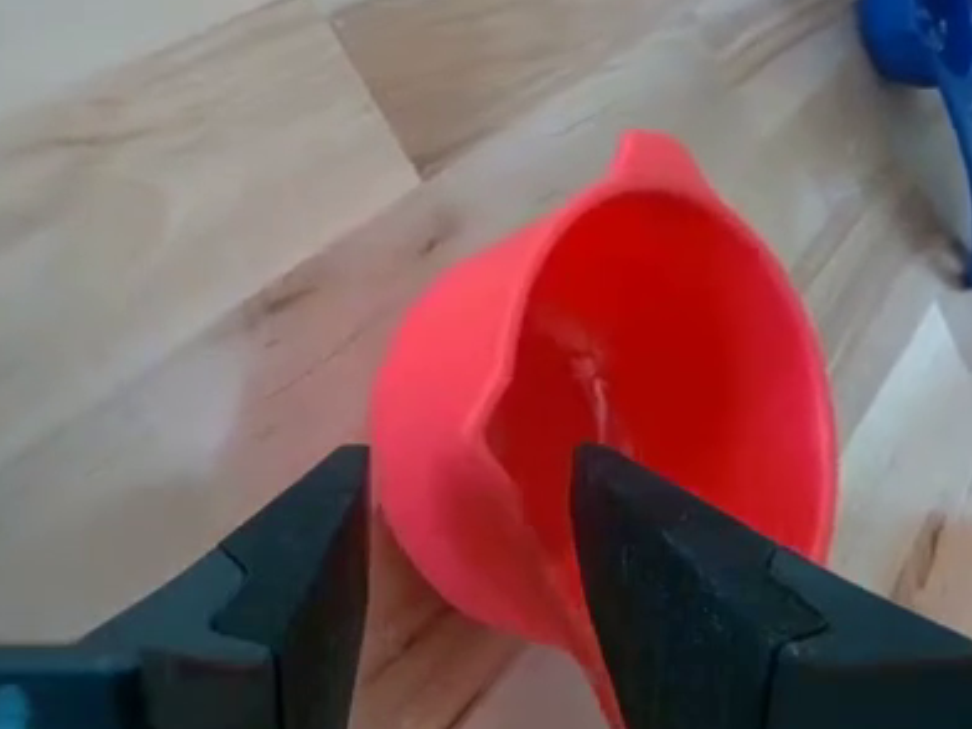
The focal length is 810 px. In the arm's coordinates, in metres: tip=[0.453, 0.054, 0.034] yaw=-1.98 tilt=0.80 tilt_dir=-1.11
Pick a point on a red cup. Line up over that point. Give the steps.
Red cup: at (650, 437)
Spot straight below the gripper: (480, 484)
Error right in the image ≈ 0.064 m
Error up in the image ≈ 0.014 m
Image right, in the arm's axes = (cos(yaw), sin(yaw)) = (cos(-1.98), sin(-1.98)) = (-0.398, -0.917)
Image up, in the arm's axes = (-sin(yaw), cos(yaw)) = (0.917, -0.398)
Move = error right × image right + error up × image up = 0.064 × (-0.398, -0.917) + 0.014 × (0.917, -0.398) = (-0.013, -0.064) m
Target = tip + move = (0.453, 0.054) + (-0.013, -0.064) = (0.440, -0.010) m
Distance to move = √((-0.013)² + (-0.064)²) = 0.065 m
Already lined up (within 0.02 m)? 0.065 ≥ 0.02, so no
